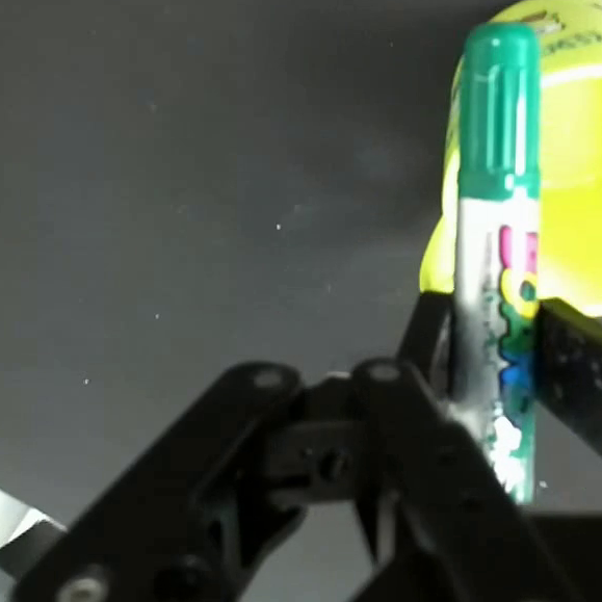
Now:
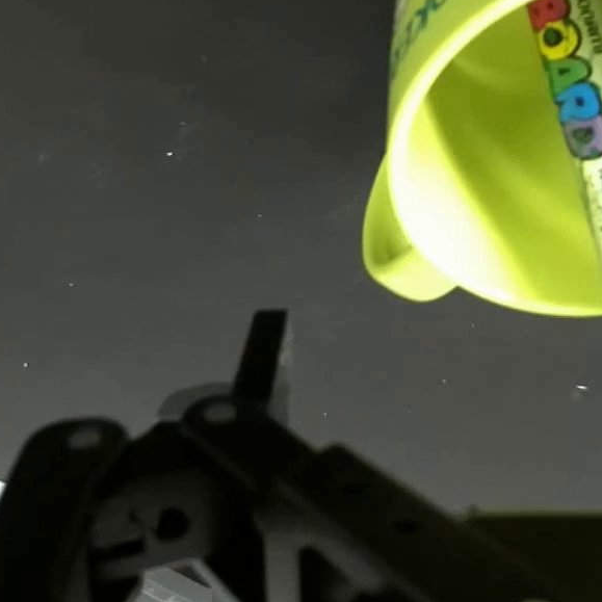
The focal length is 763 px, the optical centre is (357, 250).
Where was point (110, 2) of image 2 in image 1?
[279, 111]
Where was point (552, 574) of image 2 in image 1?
on the gripper
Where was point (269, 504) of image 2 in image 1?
on the gripper
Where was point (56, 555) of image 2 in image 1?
on the gripper
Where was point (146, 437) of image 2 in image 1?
on the gripper
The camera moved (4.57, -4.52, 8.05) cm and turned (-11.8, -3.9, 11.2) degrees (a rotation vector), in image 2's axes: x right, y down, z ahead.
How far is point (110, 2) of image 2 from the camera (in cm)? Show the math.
Match in image 1: (279, 111)
Lens distortion: small
Corrected for the turn = (279, 111) rotated by (11.8, 3.9, -11.2) degrees = (285, -44)
Disparity in x = 285 − 110 = 175 px
Pixels from centre = 285 − 357 = -72 px
Depth = (focal length × move right − pixels from centre × move ahead) / disparity = (763 × 4.57 − (-72) × 8.05) / 175 = (3486.91 − (-579.6)) / 175 = 4066.51 / 175 = 23.2 cm
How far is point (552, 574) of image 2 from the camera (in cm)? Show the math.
Match in image 1: it moves with the camera, so can't triangulate
Depth ≈ 8.5 cm
